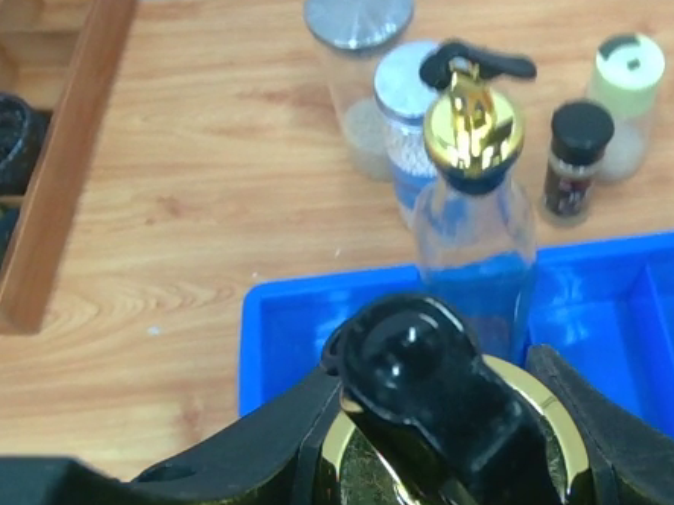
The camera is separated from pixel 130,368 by 502 millimetres.
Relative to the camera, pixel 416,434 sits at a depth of 79 millimetres.
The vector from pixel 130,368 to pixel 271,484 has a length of 457 millimetres.
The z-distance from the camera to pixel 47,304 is 540 millimetres.
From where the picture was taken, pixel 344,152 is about 557 millimetres away.
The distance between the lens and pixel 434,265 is 287 millimetres.
